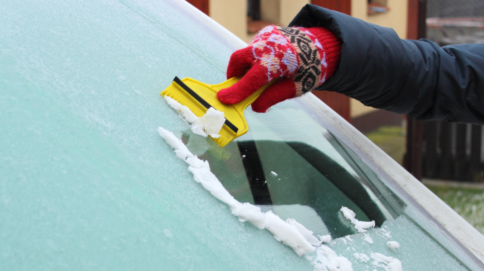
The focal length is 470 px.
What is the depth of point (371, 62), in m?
0.66
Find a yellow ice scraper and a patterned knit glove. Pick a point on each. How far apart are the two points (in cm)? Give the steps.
Yellow ice scraper: pixel (208, 100), depth ≈ 57.6 cm
Patterned knit glove: pixel (282, 63), depth ≈ 58.2 cm
Gap in the image plane ≈ 10.2 cm
Depth gap = 58.2 - 57.6 = 0.6 cm
Total distance = √(gap in the image plane² + depth gap²) = √(10.2² + 0.6²) = 10.2 cm
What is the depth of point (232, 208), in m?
0.46
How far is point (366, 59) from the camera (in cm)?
65.5
